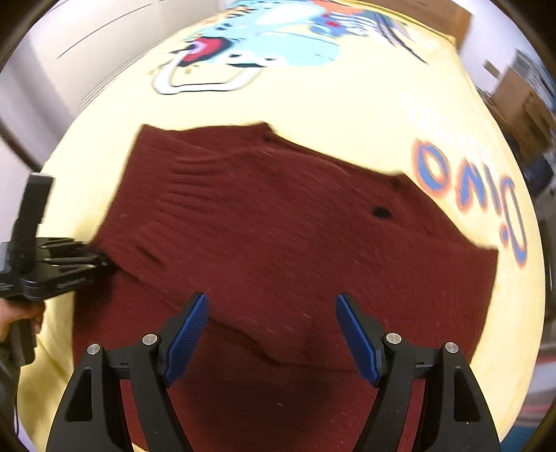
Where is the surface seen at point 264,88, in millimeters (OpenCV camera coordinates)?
(-16, -250, 296)

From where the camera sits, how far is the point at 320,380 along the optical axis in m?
0.161

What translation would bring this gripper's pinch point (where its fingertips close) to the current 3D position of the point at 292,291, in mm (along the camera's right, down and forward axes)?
(15, 11, 58)

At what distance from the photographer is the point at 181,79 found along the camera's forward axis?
12.80 inches

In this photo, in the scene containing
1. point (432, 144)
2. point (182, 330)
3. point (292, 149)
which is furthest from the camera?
point (432, 144)

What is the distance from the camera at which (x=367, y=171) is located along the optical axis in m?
0.225

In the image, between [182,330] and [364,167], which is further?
[364,167]

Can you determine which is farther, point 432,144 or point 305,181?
point 432,144

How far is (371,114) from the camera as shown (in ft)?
0.909

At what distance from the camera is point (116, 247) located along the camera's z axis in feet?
0.608

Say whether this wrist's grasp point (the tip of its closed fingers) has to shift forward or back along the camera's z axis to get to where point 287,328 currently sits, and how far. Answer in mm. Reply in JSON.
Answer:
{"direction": "forward", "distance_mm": 48}

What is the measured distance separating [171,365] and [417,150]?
36.5 centimetres

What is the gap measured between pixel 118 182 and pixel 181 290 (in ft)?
0.634

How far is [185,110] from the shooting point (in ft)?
0.923

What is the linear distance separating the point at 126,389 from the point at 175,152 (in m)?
0.285

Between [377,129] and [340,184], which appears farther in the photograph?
[377,129]

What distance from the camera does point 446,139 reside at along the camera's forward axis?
0.887 feet

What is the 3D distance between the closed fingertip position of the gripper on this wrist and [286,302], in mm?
60

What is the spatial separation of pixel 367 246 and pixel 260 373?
0.516ft

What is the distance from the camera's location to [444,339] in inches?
6.37

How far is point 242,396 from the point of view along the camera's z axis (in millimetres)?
155

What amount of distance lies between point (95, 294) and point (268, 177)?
0.244 metres

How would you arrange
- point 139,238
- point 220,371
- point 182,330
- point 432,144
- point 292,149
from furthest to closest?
point 432,144 → point 292,149 → point 139,238 → point 220,371 → point 182,330

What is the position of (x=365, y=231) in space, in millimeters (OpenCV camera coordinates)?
(91, -7, 203)

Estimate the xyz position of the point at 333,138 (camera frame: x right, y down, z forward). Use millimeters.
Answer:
(76, -130, 252)

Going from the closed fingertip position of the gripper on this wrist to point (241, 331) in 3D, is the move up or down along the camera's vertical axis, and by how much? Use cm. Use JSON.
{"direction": "down", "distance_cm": 4.6}

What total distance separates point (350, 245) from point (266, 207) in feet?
0.295
